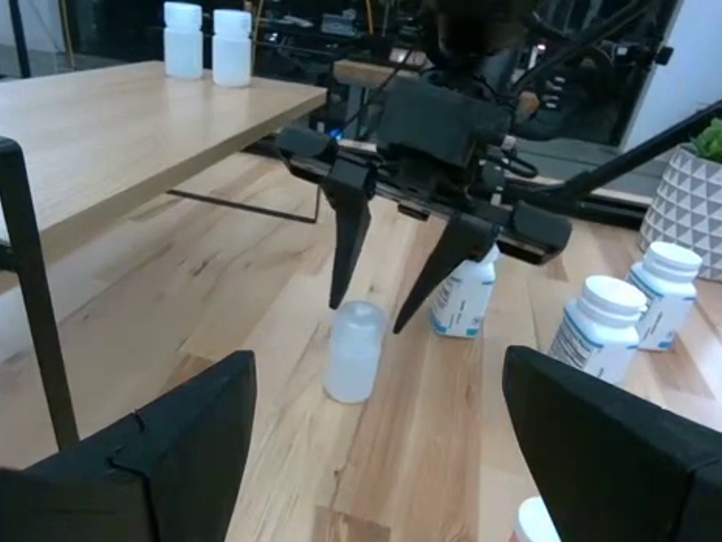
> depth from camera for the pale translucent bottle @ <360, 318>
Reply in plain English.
Depth: 30.8 cm.
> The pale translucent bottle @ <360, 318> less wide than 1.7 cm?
no
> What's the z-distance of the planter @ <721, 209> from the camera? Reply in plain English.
It's 53.9 cm away.
